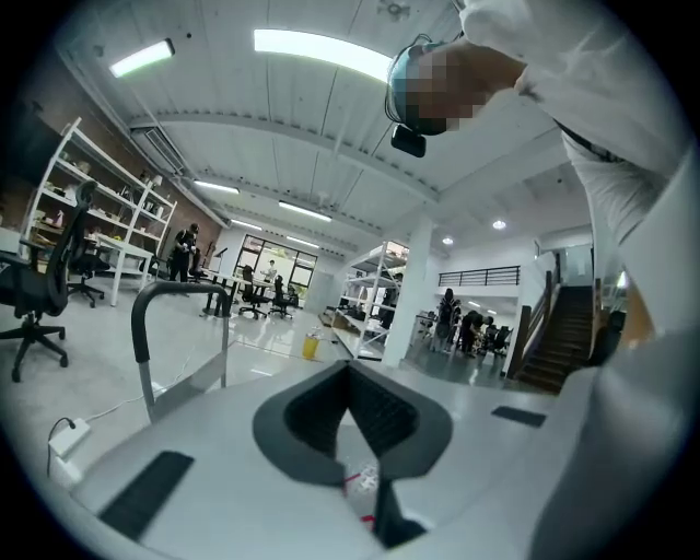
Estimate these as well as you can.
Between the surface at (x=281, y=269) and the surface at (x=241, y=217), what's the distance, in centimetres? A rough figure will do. ~209 cm
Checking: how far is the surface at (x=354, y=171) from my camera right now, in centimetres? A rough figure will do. ~230 cm
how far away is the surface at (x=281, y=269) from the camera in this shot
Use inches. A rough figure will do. ~191 in
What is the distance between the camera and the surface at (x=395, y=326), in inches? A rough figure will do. ~94 in
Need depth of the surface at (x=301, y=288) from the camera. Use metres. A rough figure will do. ~5.01 m
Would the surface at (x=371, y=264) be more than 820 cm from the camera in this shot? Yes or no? No
